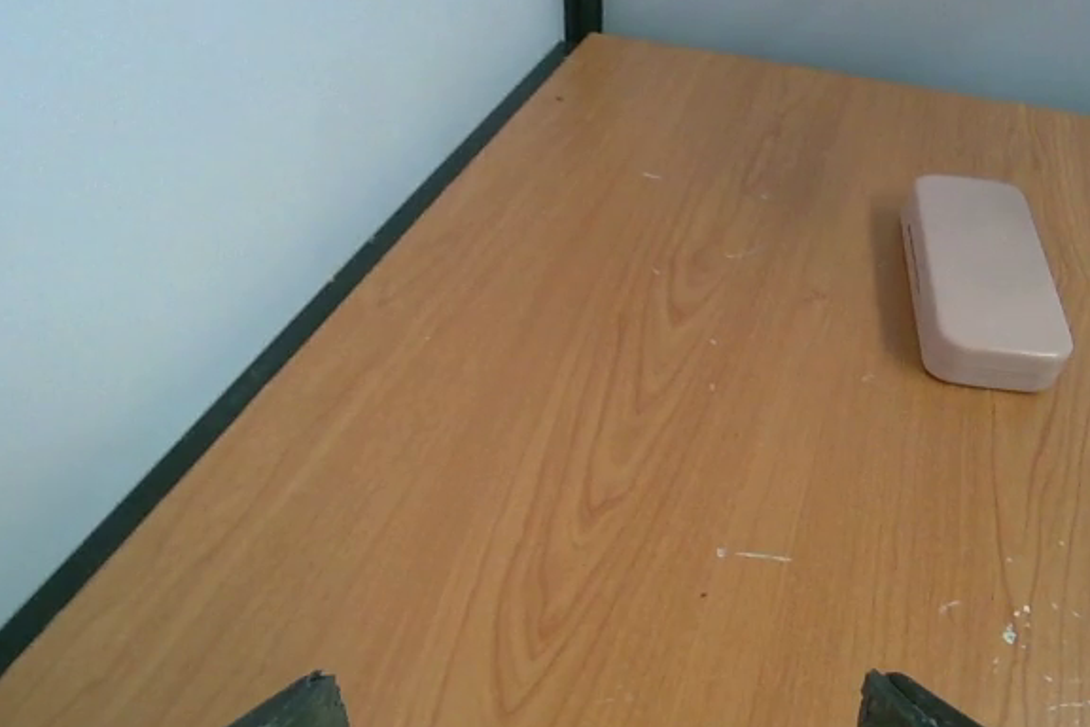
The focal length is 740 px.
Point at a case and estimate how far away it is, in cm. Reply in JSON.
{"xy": [988, 279], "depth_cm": 40.7}
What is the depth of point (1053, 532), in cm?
34.0
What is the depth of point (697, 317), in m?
0.433
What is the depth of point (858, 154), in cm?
54.5
